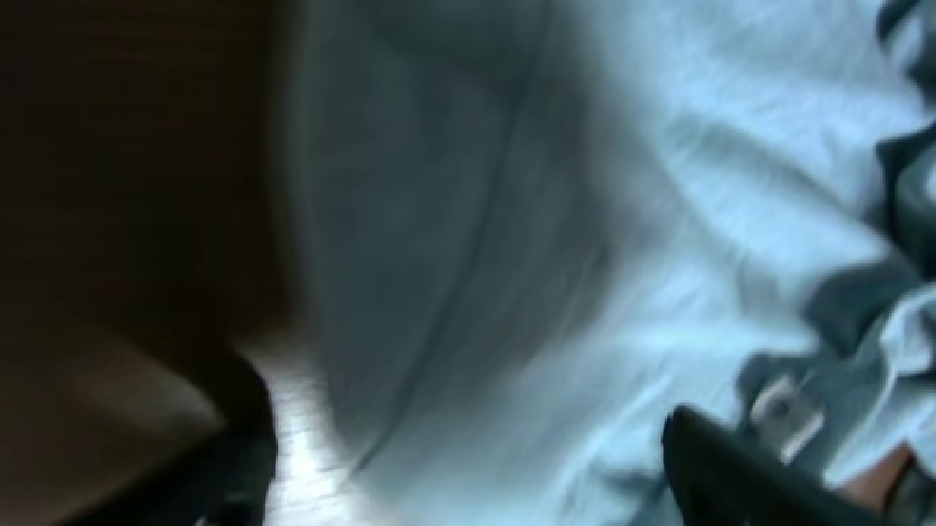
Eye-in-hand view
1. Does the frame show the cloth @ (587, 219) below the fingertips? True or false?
false
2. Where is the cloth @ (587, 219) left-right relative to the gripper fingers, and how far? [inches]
right 1 inch
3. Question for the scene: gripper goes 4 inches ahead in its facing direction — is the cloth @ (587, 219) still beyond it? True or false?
false
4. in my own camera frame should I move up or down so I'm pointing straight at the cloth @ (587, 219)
up
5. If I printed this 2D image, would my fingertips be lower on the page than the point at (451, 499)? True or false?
false
